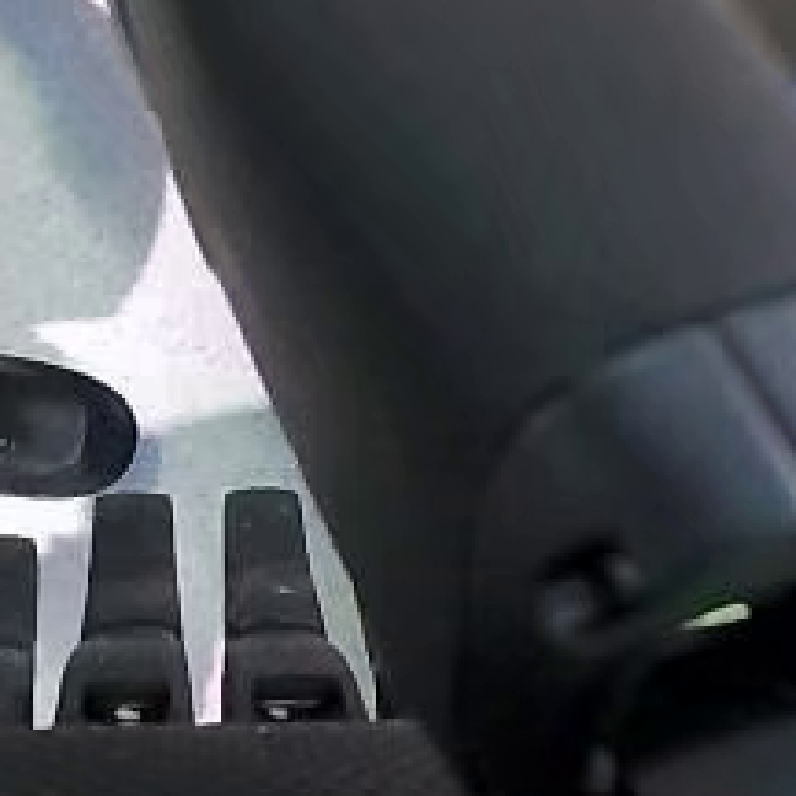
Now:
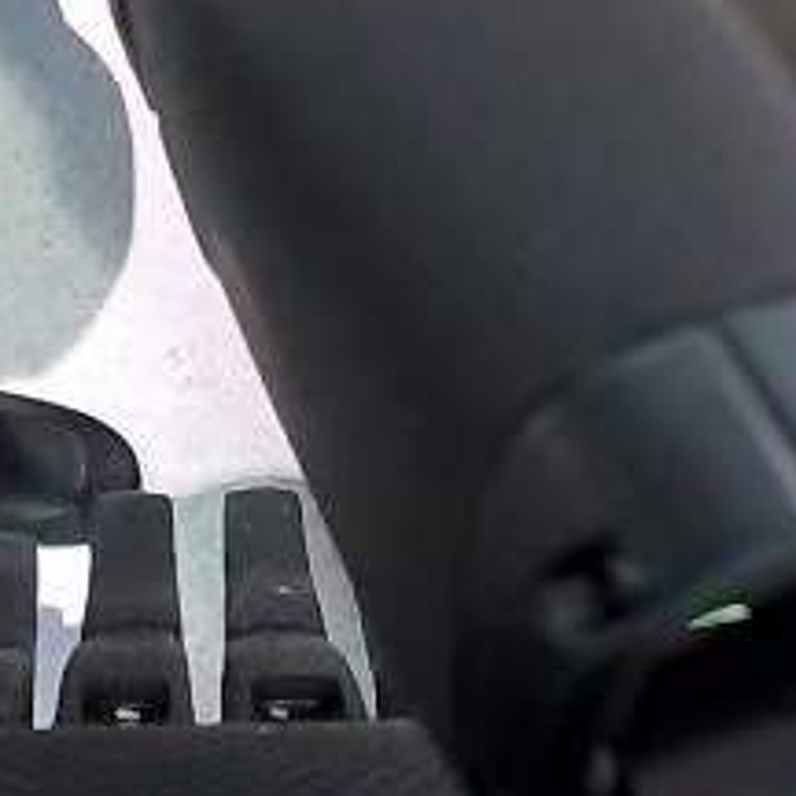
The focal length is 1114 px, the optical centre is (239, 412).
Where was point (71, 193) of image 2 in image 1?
[66, 168]
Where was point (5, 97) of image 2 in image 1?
[0, 77]
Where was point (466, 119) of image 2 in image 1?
on the gripper
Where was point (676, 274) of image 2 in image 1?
on the gripper
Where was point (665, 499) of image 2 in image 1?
on the gripper
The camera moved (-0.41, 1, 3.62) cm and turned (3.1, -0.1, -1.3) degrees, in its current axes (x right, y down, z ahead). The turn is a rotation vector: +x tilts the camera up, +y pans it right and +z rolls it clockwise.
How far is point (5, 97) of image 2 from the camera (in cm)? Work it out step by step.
Same point in image 1: (0, 77)
Lens distortion: small
With the camera's turn undone = (0, 77) rotated by (-3.1, 0.1, 1.3) degrees = (12, 137)
Shift in y = 137 − 97 = 40 px
Pixels from centre = 137 − 412 = -275 px
Depth = (focal length × move down − pixels from centre × move ahead) ÷ shift = (1114 × 1 − (-275) × 3.62) ÷ 40 = (1114 − (-995.5)) ÷ 40 = 2109.5 ÷ 40 = 52.7 cm
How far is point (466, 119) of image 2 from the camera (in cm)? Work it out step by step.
Same point in image 1: it moves with the camera, so can't triangulate
Depth by eye ≈ 6.0 cm
